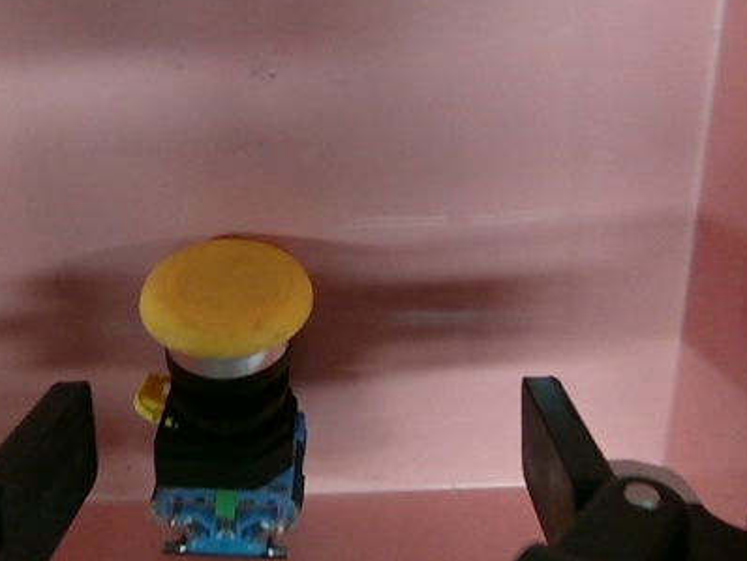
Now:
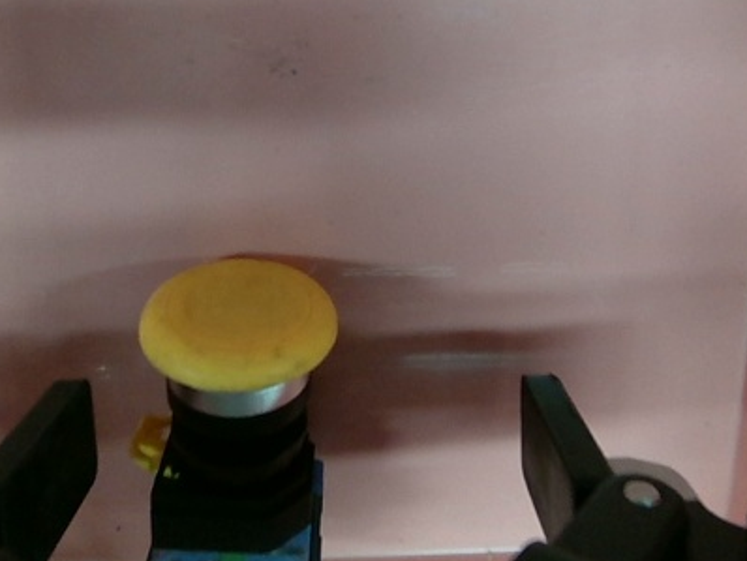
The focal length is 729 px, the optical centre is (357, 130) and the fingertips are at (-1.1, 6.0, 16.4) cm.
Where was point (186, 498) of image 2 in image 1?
[184, 445]
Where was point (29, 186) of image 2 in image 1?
[37, 137]
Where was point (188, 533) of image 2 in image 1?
[187, 475]
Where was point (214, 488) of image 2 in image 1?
[208, 437]
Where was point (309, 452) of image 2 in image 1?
[291, 404]
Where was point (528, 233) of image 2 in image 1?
[490, 189]
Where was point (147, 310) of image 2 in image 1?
[146, 287]
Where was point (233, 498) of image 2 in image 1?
[223, 444]
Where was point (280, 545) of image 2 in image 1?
[267, 483]
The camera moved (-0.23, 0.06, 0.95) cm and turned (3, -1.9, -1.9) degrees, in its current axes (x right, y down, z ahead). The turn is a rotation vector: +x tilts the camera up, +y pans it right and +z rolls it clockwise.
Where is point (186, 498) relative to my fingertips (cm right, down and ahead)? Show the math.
Match in image 1: (184, 445)
Lens distortion: small, but the point shifts too little to triangulate reliably
Depth by eye: about 14.4 cm
Right of the camera = (x - centre x) * depth / focal length = (186 - 357) * 14.4 / 729 = -3.4 cm
Down from the camera = (y - centre y) * depth / focal length = (498 - 130) * 14.4 / 729 = 7.3 cm
Offset = (right, down, depth) - fingertips = (-3.4, 7.3, 14.4) - (-1.1, 6.0, 16.4) = (-2.3, 1.3, -2.0) cm
Between the fingers? maybe
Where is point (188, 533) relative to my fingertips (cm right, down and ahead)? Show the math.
Match in image 1: (187, 475)
Lens distortion: small, but the point shifts too little to triangulate reliably
Depth by eye: about 14.4 cm
Right of the camera: about -3.4 cm
Down from the camera: about 8.1 cm
Offset = (right, down, depth) - fingertips = (-3.4, 8.1, 14.4) - (-1.1, 6.0, 16.4) = (-2.3, 2.1, -2.0) cm
Between the fingers? no
